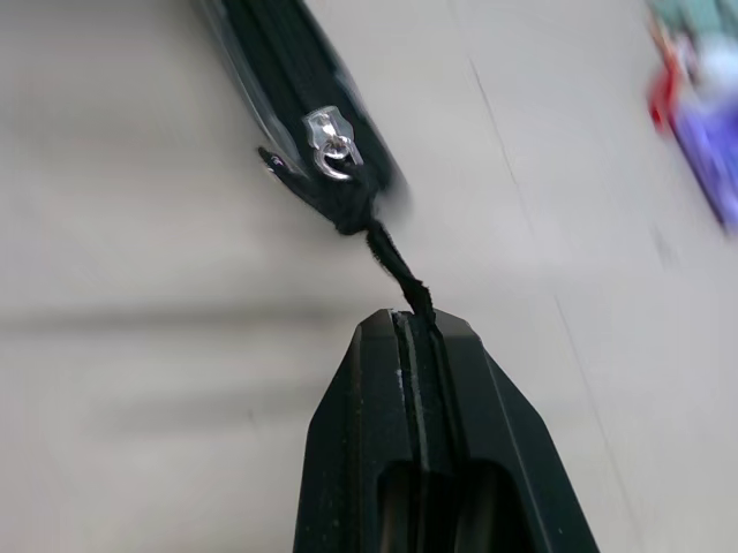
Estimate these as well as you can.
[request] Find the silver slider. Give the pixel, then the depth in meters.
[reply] x=329, y=138, 0.166m
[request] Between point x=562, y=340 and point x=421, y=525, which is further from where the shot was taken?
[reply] Point x=562, y=340.
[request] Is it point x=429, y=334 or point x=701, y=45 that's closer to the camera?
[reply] Point x=429, y=334.
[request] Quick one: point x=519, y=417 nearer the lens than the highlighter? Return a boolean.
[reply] Highlighter not found.
